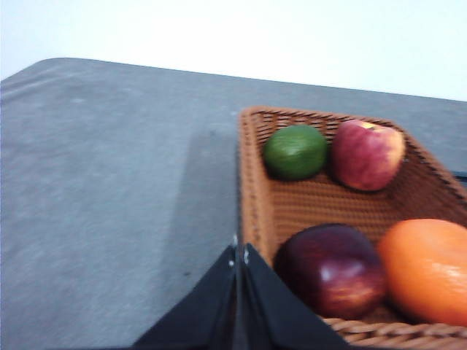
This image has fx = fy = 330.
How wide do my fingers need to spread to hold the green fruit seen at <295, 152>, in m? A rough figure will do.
Probably around 0.07 meters.
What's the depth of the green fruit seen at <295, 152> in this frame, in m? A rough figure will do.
I'd estimate 0.33 meters.
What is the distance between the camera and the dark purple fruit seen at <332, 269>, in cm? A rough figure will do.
I'd say 19 centimeters.
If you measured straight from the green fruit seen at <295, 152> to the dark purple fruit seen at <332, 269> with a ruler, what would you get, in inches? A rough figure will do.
~6 inches
